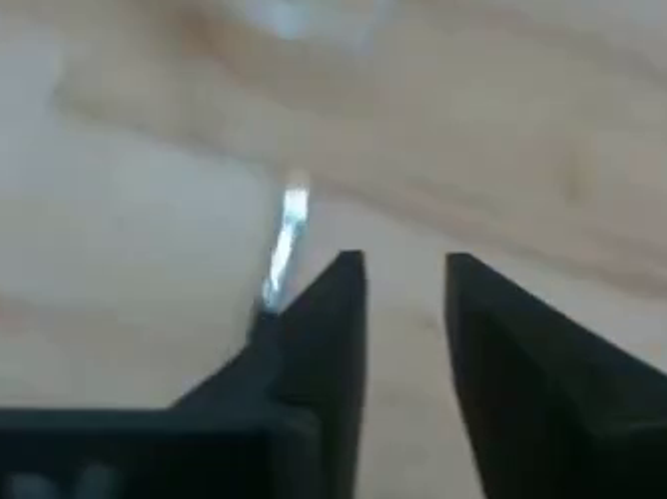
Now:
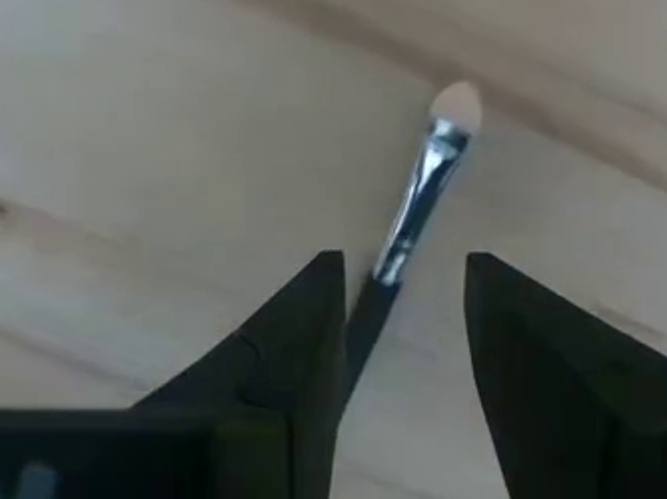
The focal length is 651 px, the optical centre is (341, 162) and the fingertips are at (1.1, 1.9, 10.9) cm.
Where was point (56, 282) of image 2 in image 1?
[20, 356]
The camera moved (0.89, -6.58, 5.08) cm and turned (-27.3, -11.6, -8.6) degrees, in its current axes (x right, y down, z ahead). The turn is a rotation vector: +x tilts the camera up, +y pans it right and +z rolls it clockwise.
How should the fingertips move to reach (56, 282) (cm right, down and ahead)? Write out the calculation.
Match in image 1: (20, 356)
Lens distortion: small
Without the rotation = (20, 356) rotated by (27.3, 11.6, 8.6) degrees = (174, 0)
Disparity in y = 0 - 282 = -282 px
Pixels from centre = 0 - 162 = -162 px
Depth = (focal length * move down - pixels from centre * move ahead) / disparity = (651 * (-6.58) - (-162) * 5.08) / (-282) = (-4283.58 - (-822.96)) / (-282) = -3460.62 / (-282) = 12.3 cm
Right of the camera = (x - centre x) * depth / focal length = (56 - 341) * 12.3 / 651 = -5.4 cm
Down from the camera = (y - centre y) * depth / focal length = (282 - 162) * 12.3 / 651 = 2.3 cm
From the fingertips = (right, down, depth) - fingertips = (-5.4, 2.3, 12.3) - (1.1, 1.9, 10.9) = (-6.5, 0.4, 1.4) cm
If I closed now, would that point be between the fingertips? no
